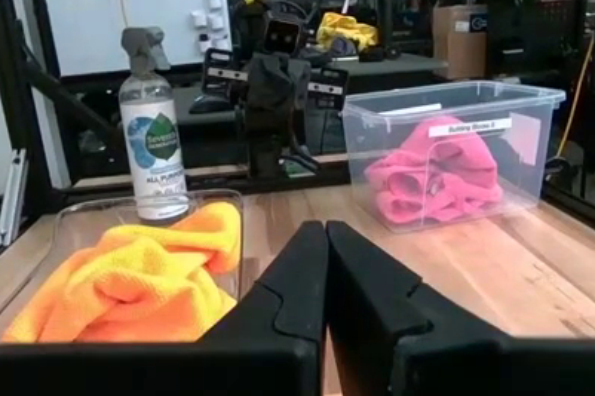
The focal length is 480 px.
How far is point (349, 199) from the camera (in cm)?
71.8
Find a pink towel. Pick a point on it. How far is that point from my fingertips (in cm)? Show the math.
Where the fingertips would meet: at (329, 242), depth ~ 10.9 cm
Pink towel: at (434, 180), depth ~ 54.9 cm
Forward = object depth - fingertip depth = 54.9 - 10.9 = 44.0 cm
Right of the fingertips ~ 16.1 cm
Down from the fingertips ~ 0.4 cm
Total distance = sqrt(forward**2 + right**2 + down**2) = sqrt(44.0**2 + 16.1**2 + 0.4**2) = 46.9 cm
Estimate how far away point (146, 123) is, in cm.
64.1
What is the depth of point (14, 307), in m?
0.491
